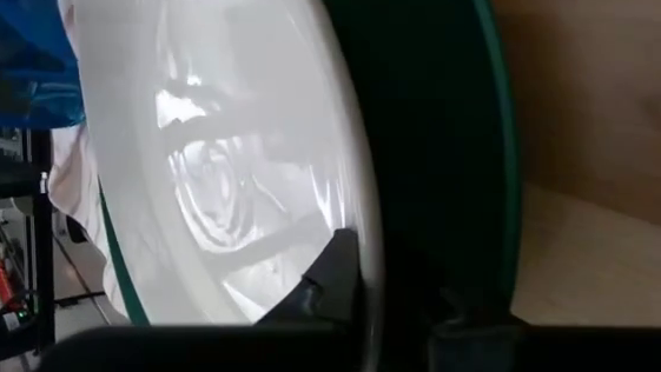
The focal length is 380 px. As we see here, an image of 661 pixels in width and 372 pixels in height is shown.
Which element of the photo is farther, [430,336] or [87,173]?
[87,173]

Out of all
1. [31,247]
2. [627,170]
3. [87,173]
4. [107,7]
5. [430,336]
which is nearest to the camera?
[430,336]

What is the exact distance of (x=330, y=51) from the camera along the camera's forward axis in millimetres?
82

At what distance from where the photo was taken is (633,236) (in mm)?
93

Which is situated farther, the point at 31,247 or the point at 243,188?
the point at 31,247

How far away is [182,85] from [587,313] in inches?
7.32

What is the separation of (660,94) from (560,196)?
32 mm

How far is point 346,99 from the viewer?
0.082m

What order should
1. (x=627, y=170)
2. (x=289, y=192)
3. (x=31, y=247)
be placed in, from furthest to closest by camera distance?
1. (x=31, y=247)
2. (x=289, y=192)
3. (x=627, y=170)

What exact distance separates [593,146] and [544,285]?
0.133ft

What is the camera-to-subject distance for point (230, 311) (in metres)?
0.181

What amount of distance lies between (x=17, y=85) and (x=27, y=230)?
310 millimetres

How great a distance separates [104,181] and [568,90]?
0.232 m

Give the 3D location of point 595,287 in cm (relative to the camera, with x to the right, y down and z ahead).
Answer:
(6.9, 2.7, 10.0)

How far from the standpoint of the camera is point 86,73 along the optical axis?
21.1 cm

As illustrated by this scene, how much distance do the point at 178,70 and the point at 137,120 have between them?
1.99 inches

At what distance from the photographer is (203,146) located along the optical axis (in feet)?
0.616

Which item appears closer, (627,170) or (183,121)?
(627,170)

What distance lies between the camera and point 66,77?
12.00 inches

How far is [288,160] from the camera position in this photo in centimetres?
14.5

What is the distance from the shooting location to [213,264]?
0.190 meters

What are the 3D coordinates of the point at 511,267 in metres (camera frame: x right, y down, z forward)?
(0.049, 0.022, 0.104)

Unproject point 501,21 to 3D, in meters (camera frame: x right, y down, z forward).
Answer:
(0.049, -0.047, 0.108)
